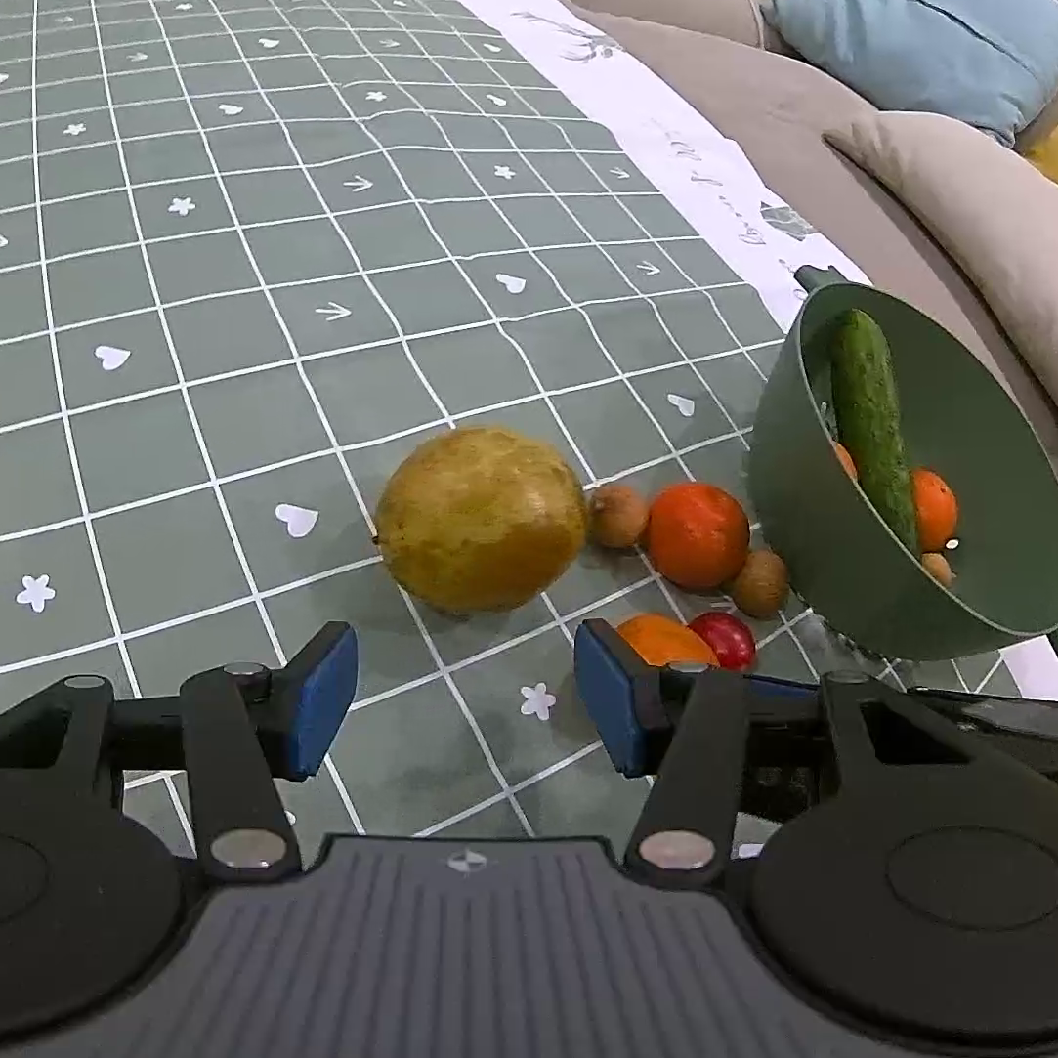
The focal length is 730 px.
<question>In standard image pixel coordinates, would the check x(the small red fruit @ (x=730, y=638)) > x(the yellowish fruit @ (x=480, y=519)) pass?</question>
<answer>Yes</answer>
<question>Which way does the small red fruit @ (x=730, y=638) slide in the picture if it's pulled toward the yellowish fruit @ (x=480, y=519), right or left?</question>
<answer>Left</answer>
